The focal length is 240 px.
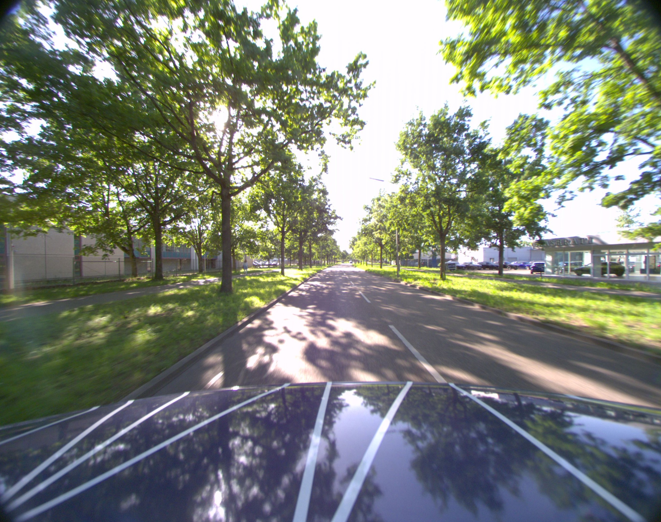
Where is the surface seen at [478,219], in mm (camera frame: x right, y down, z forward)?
(10033, -2818, 16186)

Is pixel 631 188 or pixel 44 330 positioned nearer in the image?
pixel 44 330

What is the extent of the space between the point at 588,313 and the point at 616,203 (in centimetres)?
332

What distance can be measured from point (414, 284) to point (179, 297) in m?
13.3

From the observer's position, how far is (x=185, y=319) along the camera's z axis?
669cm

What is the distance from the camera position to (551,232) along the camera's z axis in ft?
63.0

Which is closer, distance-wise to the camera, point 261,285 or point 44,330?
point 44,330

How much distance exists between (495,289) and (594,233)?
99.3ft

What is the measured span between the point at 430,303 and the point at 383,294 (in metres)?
2.52

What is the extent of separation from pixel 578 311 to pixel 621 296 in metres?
4.98

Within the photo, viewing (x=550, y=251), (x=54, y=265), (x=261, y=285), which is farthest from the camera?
(x=550, y=251)

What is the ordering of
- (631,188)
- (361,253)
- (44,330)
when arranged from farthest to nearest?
1. (361,253)
2. (631,188)
3. (44,330)

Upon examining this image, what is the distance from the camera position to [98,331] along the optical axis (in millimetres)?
5507

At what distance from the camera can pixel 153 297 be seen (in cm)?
981

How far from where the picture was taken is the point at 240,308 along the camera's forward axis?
8008 mm

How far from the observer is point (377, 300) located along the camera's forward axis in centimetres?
998

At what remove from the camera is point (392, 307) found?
856 centimetres

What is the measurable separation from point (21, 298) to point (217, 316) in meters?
10.1

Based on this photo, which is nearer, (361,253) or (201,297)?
(201,297)

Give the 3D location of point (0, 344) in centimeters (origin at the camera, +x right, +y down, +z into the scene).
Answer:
(-632, 160, 451)

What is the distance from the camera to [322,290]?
13514 millimetres

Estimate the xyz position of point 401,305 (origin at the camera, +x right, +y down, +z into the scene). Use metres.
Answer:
(2.67, 1.68, 8.93)

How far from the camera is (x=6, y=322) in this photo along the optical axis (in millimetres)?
6223
